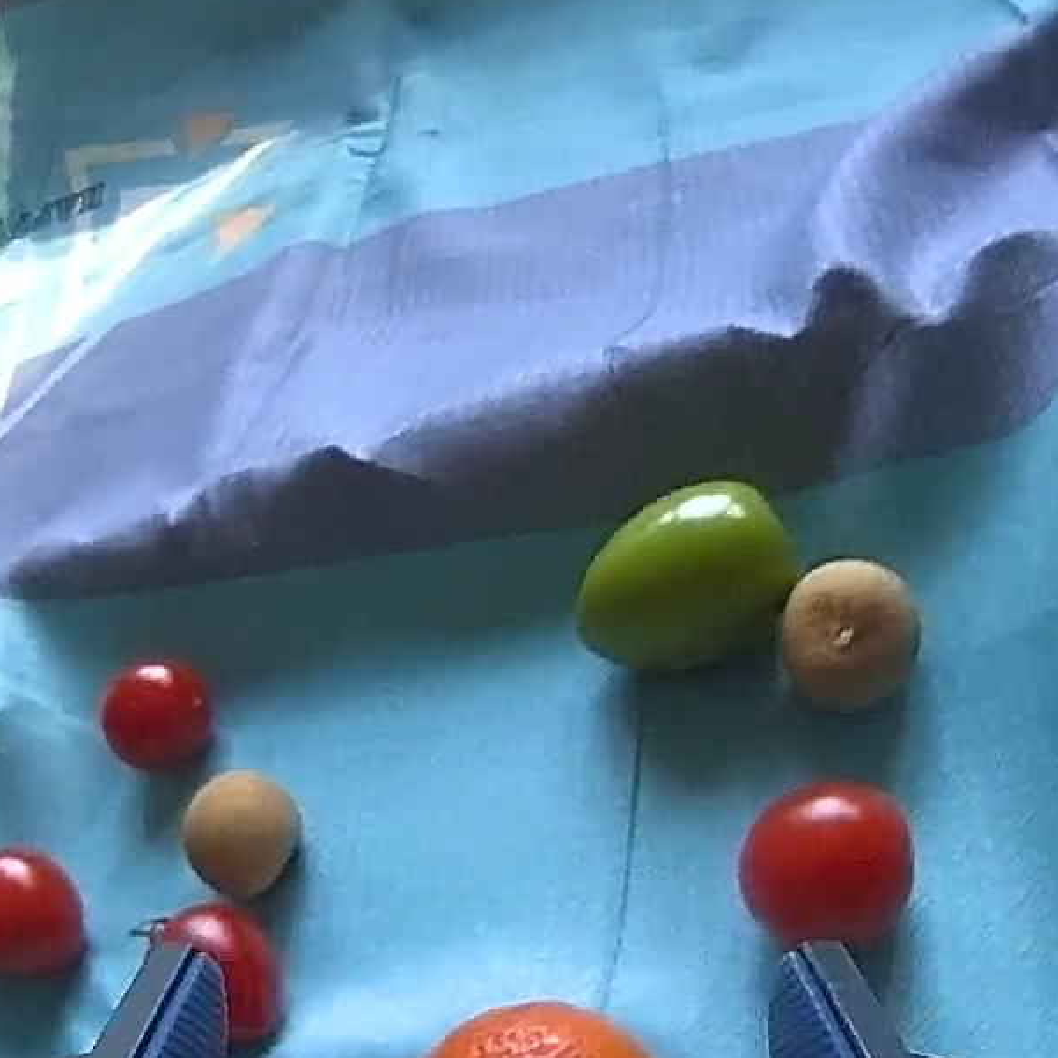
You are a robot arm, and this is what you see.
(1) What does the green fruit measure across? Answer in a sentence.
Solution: I'd put it at 44 millimeters.
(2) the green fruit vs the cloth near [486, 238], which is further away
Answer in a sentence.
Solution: I'd go with the cloth.
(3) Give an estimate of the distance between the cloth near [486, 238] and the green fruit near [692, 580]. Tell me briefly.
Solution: Around 176 millimeters, point to point.
